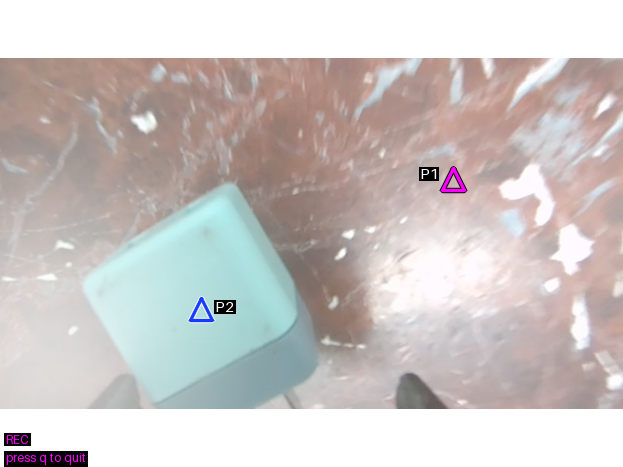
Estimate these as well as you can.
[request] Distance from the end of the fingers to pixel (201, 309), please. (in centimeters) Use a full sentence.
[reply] Pixel (201, 309) lies roughly 3.2 cm from the fingertips.
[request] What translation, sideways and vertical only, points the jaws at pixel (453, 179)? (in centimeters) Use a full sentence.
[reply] In its own frame, the gripper should go toward pixel (453, 179) by 5.3 cm to the right and 4.3 cm up.
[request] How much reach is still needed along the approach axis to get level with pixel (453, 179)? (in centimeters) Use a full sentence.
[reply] The along-axis distance from the fingertips to pixel (453, 179) works out to 3.1 cm.
